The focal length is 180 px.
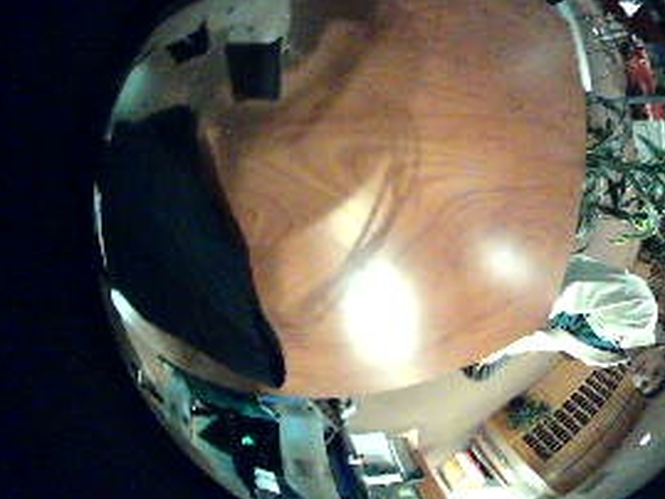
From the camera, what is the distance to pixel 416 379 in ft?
0.731

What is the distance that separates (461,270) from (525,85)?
8.58 inches

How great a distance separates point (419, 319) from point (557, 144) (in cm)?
27.3

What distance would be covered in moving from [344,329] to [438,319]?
100 mm

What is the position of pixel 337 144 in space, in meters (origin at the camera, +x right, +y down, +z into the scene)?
(-0.002, -0.073, 0.126)

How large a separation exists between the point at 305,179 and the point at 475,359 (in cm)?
32.6

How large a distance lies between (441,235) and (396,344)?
0.132 metres

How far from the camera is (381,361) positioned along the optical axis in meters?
0.206

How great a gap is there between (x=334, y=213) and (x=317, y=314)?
96mm

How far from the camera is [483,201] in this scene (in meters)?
0.123

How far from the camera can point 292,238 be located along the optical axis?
6.13 inches

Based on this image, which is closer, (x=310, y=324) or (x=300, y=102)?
(x=300, y=102)

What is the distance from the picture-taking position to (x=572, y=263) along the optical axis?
0.276 meters

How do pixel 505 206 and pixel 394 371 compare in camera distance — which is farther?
pixel 394 371

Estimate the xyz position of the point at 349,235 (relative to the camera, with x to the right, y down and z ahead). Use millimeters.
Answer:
(13, -10, 150)

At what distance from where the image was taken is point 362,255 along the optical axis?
0.155m

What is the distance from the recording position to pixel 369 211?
0.460ft

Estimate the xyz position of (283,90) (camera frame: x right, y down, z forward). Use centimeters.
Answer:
(-5.1, -11.0, 11.6)

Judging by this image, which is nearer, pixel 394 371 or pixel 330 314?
pixel 330 314

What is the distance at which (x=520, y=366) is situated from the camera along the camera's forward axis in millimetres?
1564

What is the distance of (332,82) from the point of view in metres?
0.109
